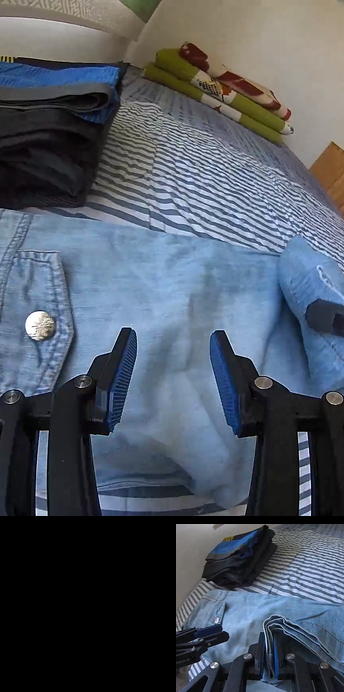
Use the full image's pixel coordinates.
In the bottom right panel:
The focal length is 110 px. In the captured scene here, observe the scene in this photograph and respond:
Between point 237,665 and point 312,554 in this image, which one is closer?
point 237,665

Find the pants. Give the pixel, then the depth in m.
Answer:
(251, 608), 0.257 m

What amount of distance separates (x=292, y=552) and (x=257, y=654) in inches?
16.57

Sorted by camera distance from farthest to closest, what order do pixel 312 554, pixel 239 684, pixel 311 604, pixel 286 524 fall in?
pixel 286 524 → pixel 312 554 → pixel 311 604 → pixel 239 684

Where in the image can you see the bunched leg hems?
(277, 624)

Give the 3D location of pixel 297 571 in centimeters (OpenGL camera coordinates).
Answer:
(11.6, 11.3, -30.8)

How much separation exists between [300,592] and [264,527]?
284 mm

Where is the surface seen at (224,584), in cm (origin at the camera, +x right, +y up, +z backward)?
(-12.4, 8.2, -35.8)

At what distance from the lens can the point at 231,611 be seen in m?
0.271

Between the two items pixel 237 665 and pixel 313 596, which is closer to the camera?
pixel 237 665

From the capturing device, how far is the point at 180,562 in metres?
0.399

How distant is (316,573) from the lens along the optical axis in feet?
0.921

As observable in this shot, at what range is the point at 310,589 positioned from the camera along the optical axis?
0.842 feet

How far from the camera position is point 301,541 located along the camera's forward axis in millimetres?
430

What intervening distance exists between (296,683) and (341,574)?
1.090 ft

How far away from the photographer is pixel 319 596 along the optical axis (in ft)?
0.774

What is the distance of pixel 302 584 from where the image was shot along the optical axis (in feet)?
0.902

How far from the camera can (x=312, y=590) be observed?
0.253 metres

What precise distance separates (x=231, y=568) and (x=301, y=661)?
0.298 m
